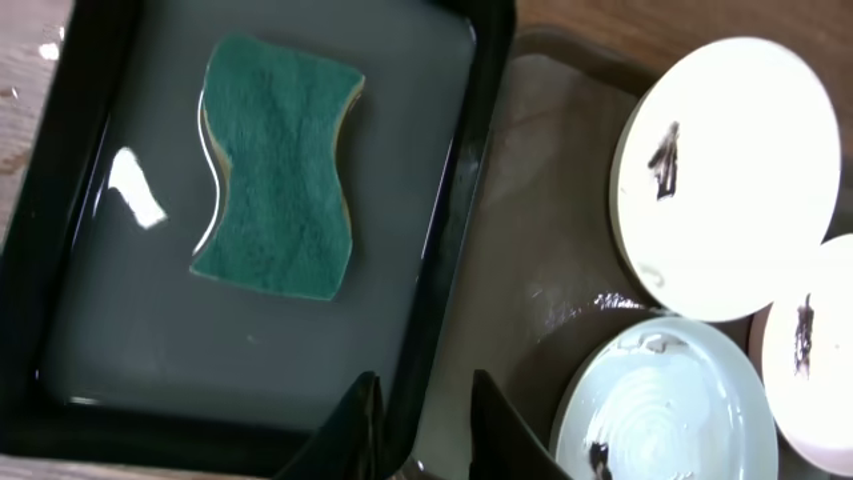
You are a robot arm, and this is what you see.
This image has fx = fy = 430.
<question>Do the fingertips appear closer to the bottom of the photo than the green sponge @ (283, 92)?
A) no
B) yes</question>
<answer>B</answer>
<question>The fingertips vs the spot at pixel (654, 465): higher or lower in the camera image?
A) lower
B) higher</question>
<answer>B</answer>
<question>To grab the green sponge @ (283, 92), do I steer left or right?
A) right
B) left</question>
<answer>B</answer>
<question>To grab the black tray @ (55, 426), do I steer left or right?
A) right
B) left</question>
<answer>B</answer>
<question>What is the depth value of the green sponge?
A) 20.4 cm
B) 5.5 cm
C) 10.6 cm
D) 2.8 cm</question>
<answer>A</answer>
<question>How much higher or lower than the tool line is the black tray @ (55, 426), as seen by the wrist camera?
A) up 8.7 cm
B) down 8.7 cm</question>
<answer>B</answer>
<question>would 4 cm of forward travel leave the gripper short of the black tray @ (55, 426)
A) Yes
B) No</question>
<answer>A</answer>
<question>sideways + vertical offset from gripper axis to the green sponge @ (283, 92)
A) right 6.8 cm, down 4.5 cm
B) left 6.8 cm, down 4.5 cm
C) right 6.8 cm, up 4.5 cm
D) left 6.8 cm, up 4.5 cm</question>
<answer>D</answer>
